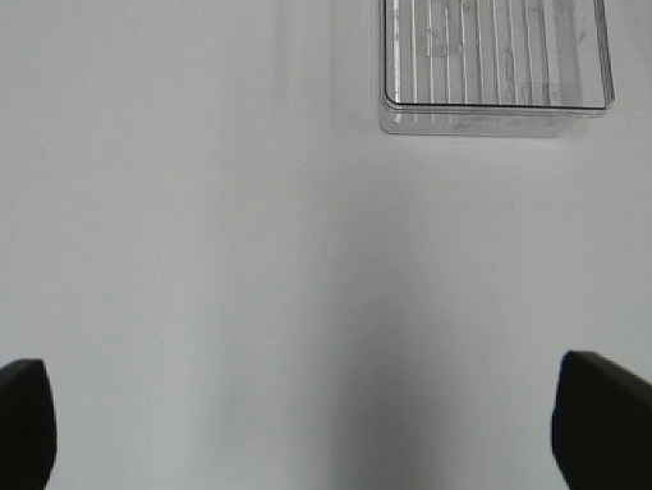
Prompt: Which lies at a shorter distance from the camera: the surface at (604, 315) or the surface at (38, 438)?
Response: surface at (38, 438)

Prompt: Can you estimate how far the surface at (604, 315) is from the surface at (647, 260) (centimetres)? Digits only.
Response: 4.6

Prompt: Work out how far the surface at (647, 260) is from the camera's viewpoint. I need it in centimetres. Digits only.
Response: 39.8

Prompt: Less than 20 centimetres between the lens and the surface at (258, 337)?
Response: no

